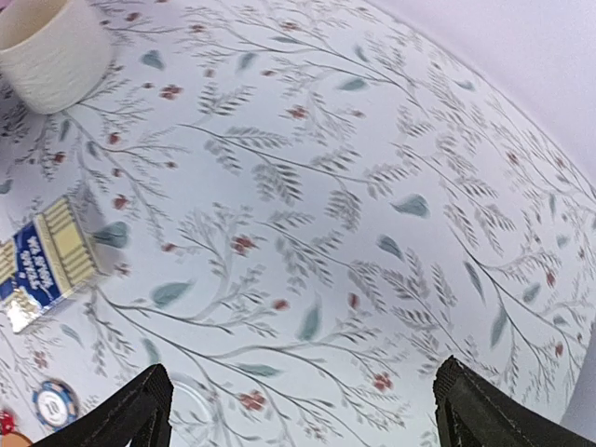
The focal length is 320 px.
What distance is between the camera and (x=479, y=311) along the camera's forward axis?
0.223 m

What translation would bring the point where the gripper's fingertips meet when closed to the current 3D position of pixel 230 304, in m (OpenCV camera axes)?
(-0.046, 0.002, 0.107)

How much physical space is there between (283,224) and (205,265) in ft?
0.198

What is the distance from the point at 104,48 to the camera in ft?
0.706

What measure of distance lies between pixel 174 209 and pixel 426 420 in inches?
9.58

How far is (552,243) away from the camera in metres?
0.253

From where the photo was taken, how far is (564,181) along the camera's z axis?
0.915 feet

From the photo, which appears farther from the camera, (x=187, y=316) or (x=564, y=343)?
(x=564, y=343)

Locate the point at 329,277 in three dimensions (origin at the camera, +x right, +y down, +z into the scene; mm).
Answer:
(21, 38, 214)

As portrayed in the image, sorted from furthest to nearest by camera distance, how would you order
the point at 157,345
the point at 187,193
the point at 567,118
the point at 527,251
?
1. the point at 567,118
2. the point at 527,251
3. the point at 187,193
4. the point at 157,345

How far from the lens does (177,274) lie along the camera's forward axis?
20.0 cm

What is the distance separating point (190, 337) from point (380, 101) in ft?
0.789

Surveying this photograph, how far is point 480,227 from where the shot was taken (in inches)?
9.54

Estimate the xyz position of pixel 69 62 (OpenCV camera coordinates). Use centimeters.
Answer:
(-17.9, -12.4, 18.1)

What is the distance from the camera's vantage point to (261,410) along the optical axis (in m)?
0.184

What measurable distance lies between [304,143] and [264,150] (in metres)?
0.032

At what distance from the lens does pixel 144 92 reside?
23.2cm

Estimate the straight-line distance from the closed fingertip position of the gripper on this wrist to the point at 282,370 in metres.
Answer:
0.110

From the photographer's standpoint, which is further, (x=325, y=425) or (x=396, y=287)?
(x=396, y=287)

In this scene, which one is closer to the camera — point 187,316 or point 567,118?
point 187,316

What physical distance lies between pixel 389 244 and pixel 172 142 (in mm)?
179

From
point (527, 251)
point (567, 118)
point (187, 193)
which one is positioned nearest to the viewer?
point (187, 193)

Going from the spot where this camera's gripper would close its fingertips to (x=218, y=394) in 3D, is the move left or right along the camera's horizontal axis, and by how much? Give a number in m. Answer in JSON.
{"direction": "left", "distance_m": 0.054}

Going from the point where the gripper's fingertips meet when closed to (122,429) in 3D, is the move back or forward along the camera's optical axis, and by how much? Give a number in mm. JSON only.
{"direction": "back", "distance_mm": 32}

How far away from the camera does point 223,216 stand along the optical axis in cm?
21.4

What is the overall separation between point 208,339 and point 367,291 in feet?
0.371

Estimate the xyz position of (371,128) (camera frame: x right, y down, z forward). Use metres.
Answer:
(0.059, -0.076, 0.250)
